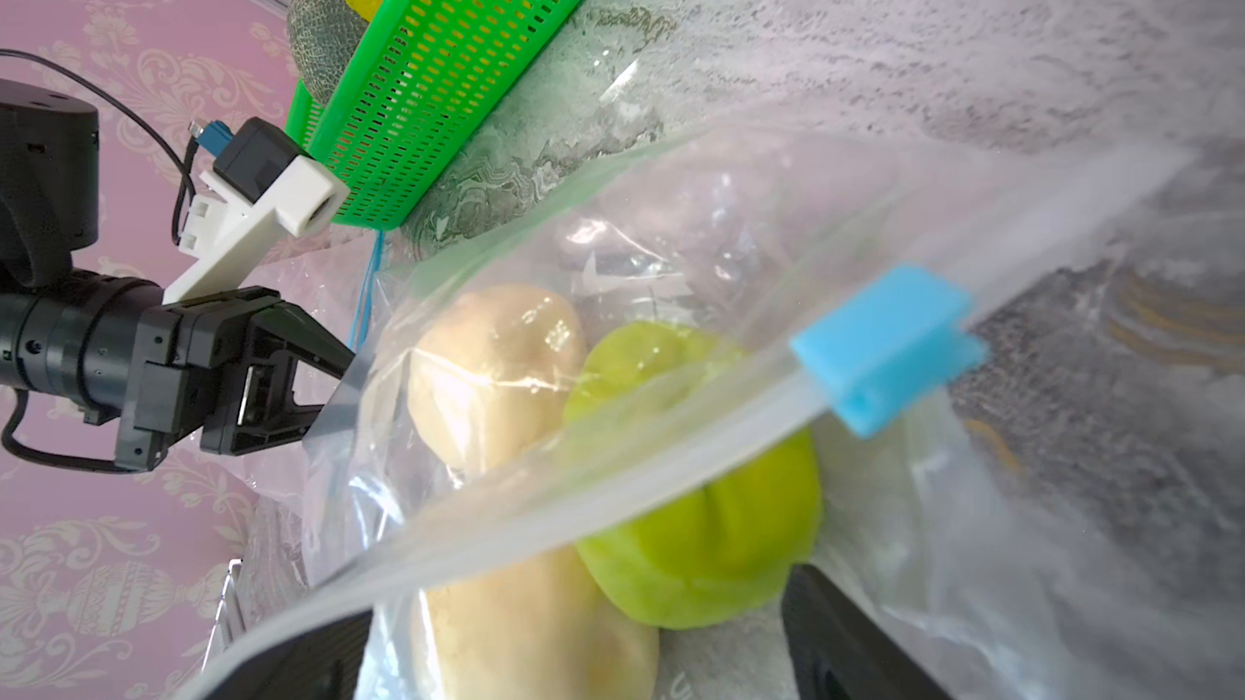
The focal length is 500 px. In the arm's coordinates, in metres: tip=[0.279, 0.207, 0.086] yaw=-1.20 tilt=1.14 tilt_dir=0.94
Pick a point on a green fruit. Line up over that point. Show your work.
Green fruit: pixel (697, 529)
Where the gripper would land: (664, 589)
Offset right in the image ≈ 0.009 m
Offset up in the image ≈ 0.012 m
Image right, in the arm's axes = (cos(yaw), sin(yaw)) = (cos(-1.20), sin(-1.20)) = (0.362, -0.932)
Image up, in the arm's axes = (-sin(yaw), cos(yaw)) = (0.932, 0.362)
Move = offset right × image right + offset up × image up = 0.009 × (0.362, -0.932) + 0.012 × (0.932, 0.362) = (0.014, -0.004) m
Target = tip + move = (0.279, 0.207) + (0.014, -0.004) = (0.293, 0.203) m
Distance to move = √(0.014² + (-0.004)²) = 0.015 m
Already lined up (within 0.02 m)? 0.015 < 0.02, so yes
